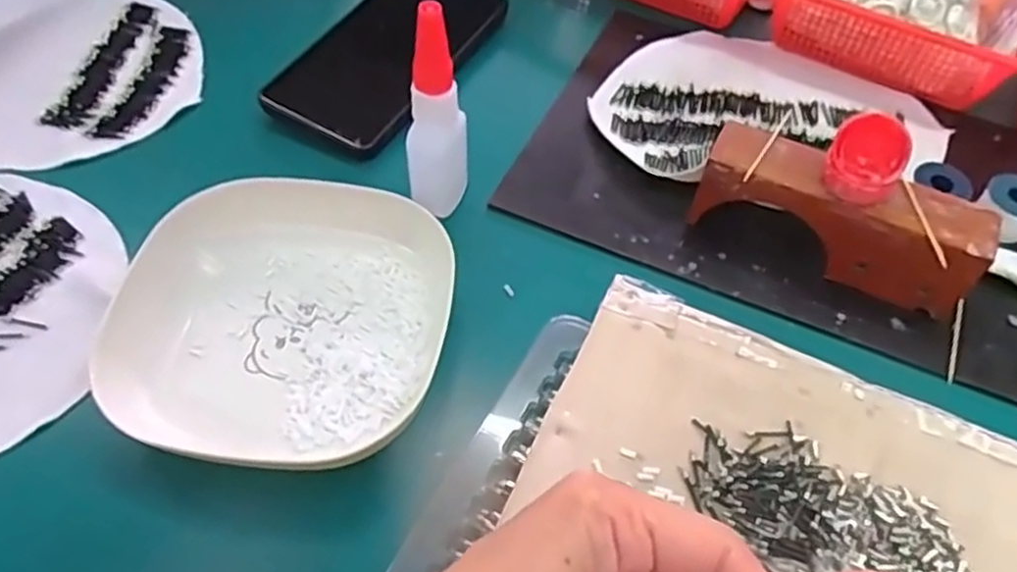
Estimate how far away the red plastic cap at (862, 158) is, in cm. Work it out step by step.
Endpoints: (867, 111), (867, 204)
Real span ≈ 4.2 cm
Apparent span = 204 − 111 = 93 px
Focal length ≈ 750 px
Depth = focal length × real span / apparent span = 750 × 4.2 / 93 = 33.9 cm
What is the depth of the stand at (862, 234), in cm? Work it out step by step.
Endpoints: (702, 172), (985, 272)
Real span ≈ 14.8 cm
Apparent span = √((985 − 702)² + (272 − 172)²) = 300 px
Depth = focal length × real span / apparent span = 750 × 14.8 / 300 = 37.0 cm
